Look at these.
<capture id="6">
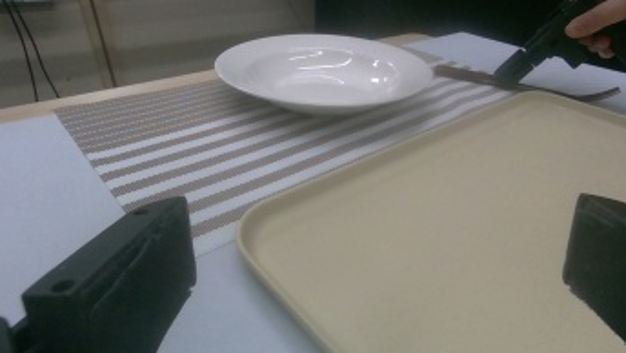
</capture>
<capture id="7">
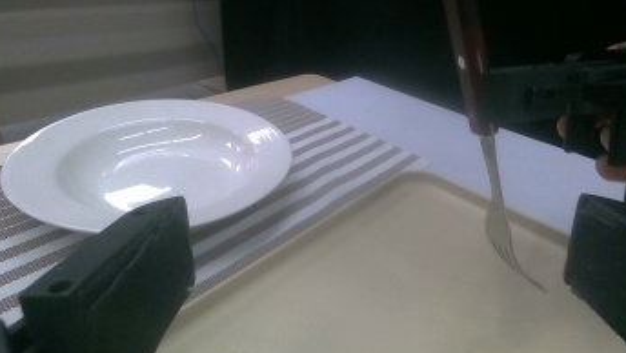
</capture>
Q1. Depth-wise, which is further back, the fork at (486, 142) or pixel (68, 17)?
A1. Pixel (68, 17)

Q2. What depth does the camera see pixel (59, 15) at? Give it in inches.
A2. Approximately 50 inches

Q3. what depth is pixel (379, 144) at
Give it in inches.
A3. Approximately 18 inches

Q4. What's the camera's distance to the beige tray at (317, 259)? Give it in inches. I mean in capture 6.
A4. Approximately 8 inches

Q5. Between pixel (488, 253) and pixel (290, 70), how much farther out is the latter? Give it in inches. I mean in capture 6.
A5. Approximately 9 inches

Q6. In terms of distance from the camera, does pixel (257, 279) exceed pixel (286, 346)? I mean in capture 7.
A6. Yes

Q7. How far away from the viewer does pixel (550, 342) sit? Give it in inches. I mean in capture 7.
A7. Approximately 9 inches

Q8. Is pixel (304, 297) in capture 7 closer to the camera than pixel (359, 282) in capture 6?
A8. No

